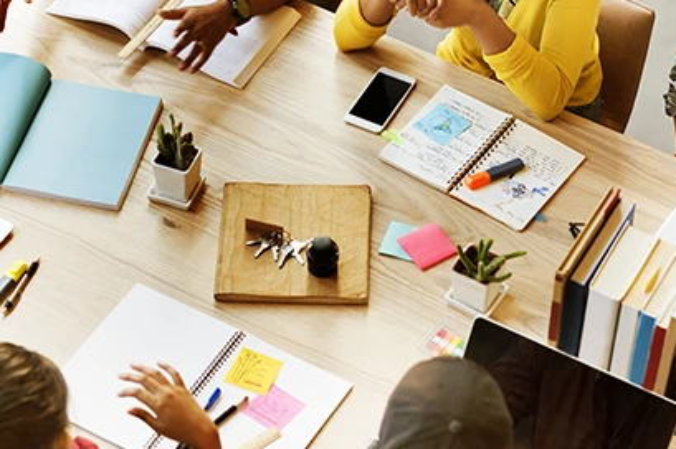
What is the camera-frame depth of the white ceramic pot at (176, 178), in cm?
214.1
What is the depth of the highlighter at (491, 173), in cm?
223.6
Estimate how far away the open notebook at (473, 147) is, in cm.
227.9
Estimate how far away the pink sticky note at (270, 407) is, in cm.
192.2
